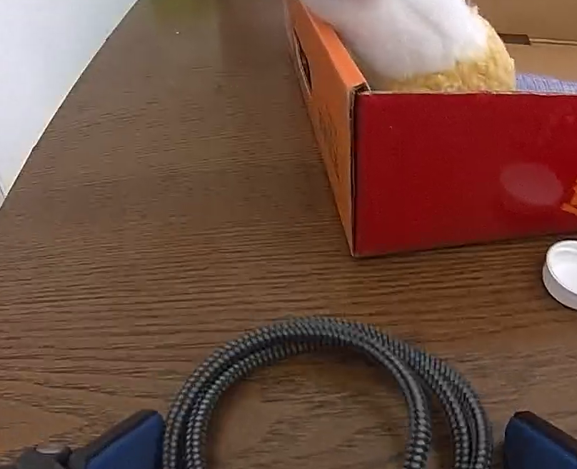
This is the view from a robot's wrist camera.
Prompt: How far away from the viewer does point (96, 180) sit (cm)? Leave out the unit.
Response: 26.3

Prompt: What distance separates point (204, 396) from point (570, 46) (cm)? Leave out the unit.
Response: 39.8

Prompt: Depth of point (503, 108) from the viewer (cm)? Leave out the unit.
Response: 16.0

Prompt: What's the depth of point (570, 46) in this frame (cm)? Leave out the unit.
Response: 37.8

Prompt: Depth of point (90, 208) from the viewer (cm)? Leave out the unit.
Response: 24.5

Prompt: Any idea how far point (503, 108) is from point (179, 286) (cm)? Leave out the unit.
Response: 13.4

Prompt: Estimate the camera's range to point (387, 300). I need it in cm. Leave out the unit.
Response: 19.1

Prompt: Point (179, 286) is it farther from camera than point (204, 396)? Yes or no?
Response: yes

